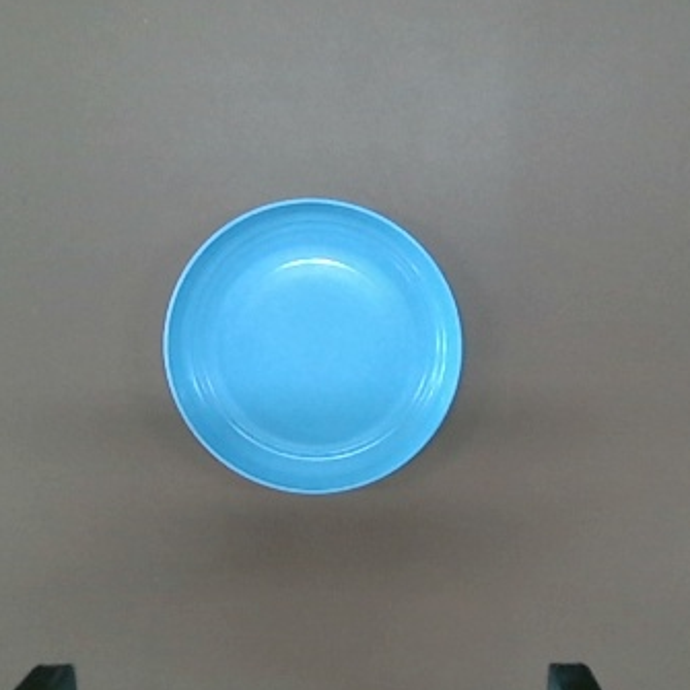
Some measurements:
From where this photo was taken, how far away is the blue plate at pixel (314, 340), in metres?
0.547 metres.
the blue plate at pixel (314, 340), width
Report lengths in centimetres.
19.5 centimetres.
